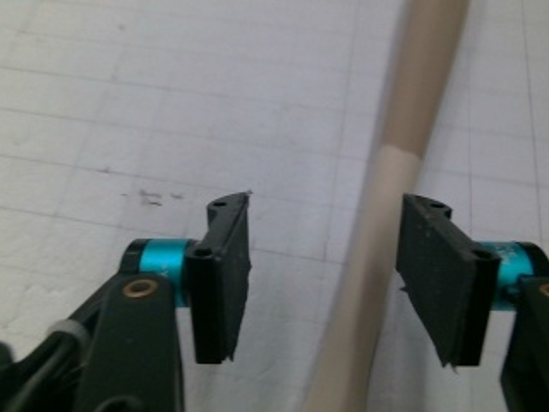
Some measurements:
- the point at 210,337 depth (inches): 3
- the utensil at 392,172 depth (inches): 5
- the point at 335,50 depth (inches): 6
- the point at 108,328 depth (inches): 2
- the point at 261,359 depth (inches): 4
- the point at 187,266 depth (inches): 3
